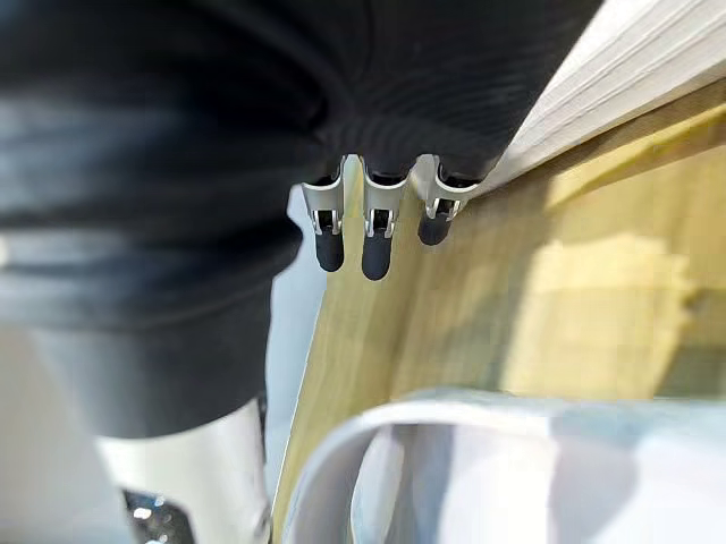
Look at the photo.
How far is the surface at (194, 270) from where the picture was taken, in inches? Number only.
1.8
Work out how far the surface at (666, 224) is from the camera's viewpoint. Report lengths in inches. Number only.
3.4
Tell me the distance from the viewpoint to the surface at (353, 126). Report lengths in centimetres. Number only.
6.0
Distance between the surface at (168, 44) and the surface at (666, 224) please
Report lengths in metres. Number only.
0.111
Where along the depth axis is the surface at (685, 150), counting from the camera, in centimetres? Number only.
8.3
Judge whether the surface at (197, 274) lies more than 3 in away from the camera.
Nope.
